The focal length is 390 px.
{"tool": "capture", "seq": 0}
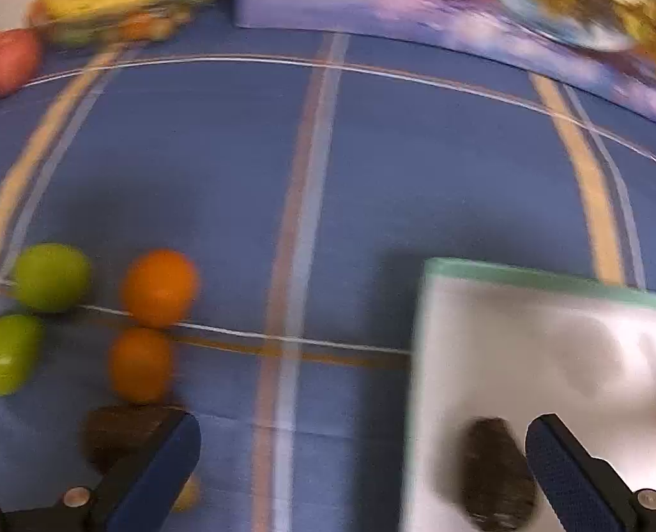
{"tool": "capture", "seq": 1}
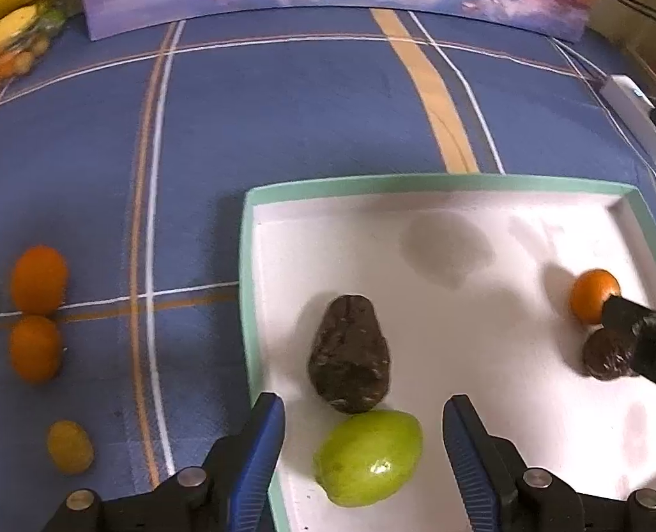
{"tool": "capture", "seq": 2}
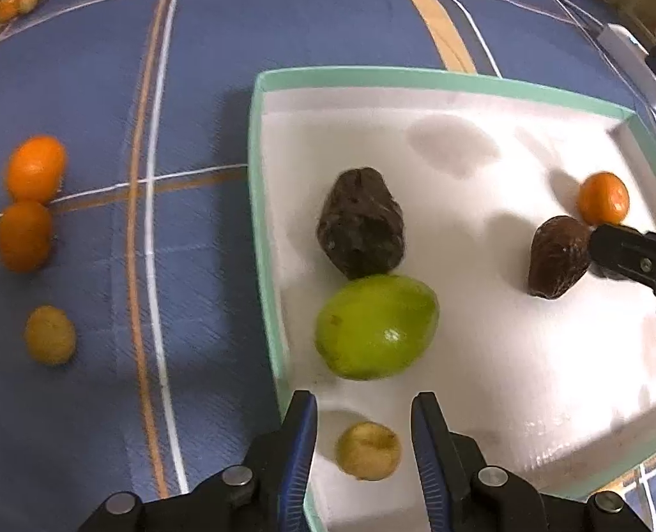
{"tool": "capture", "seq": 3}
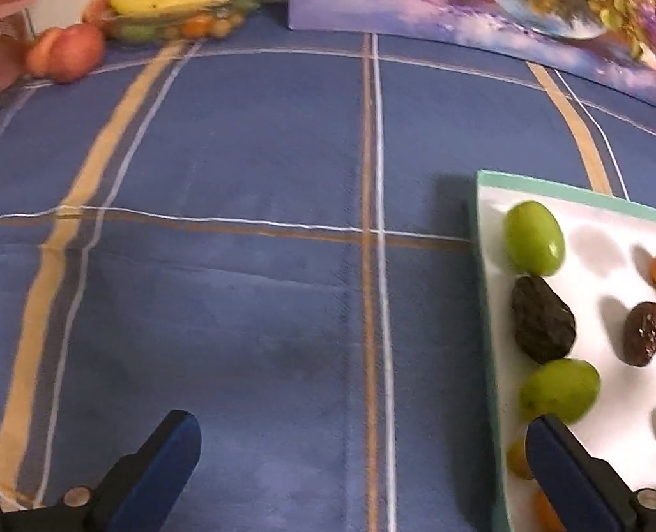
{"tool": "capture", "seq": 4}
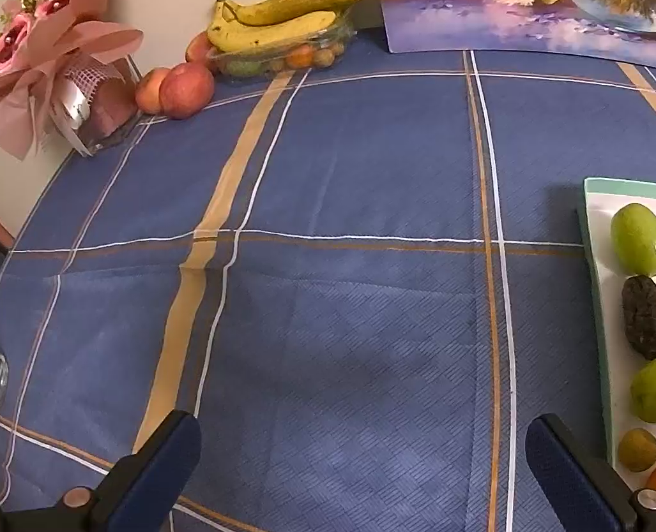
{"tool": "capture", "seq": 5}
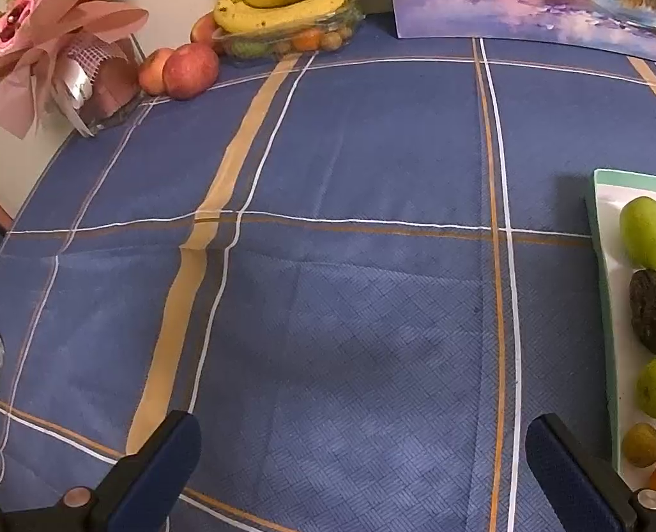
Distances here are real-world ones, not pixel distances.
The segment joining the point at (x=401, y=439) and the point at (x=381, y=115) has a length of 0.269 m.
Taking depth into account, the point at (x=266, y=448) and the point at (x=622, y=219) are 0.264 m apart.
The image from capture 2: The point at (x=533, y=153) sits 0.221 m from the camera.
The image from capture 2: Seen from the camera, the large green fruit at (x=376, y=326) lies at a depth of 0.132 m.
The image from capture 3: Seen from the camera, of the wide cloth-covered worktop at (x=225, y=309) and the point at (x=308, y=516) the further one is the wide cloth-covered worktop at (x=225, y=309).
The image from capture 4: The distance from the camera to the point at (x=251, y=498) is 0.197 m.
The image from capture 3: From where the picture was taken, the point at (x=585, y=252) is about 0.245 m away.
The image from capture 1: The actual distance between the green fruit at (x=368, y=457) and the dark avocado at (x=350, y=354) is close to 0.043 m.
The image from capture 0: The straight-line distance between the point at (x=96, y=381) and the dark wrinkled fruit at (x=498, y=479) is 0.192 m.
